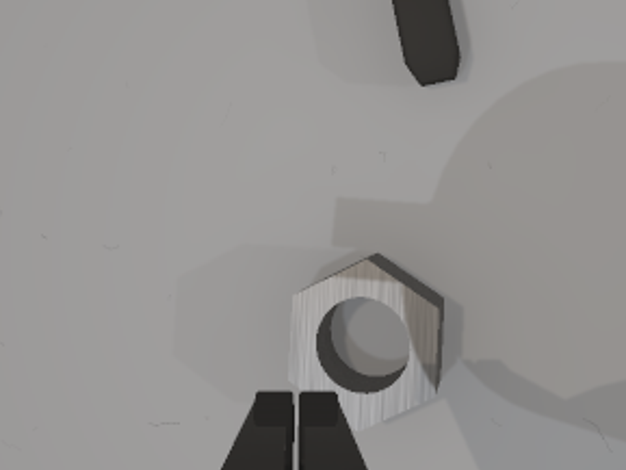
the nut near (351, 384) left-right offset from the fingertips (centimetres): 1.4 right
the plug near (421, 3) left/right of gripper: right
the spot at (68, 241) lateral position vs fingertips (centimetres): 7.2 left
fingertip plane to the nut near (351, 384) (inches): 3.0
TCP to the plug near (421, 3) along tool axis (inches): 4.0
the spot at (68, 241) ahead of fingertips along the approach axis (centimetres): 11.8
